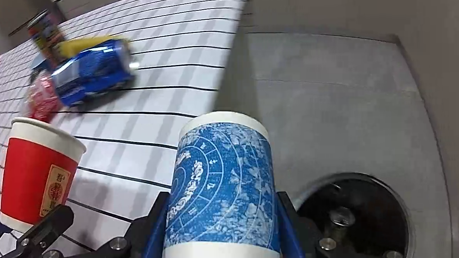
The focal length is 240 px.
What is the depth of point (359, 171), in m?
1.009
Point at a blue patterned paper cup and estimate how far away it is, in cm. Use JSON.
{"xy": [221, 231], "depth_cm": 8.3}
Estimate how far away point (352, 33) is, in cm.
149.9
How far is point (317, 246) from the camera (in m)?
0.075
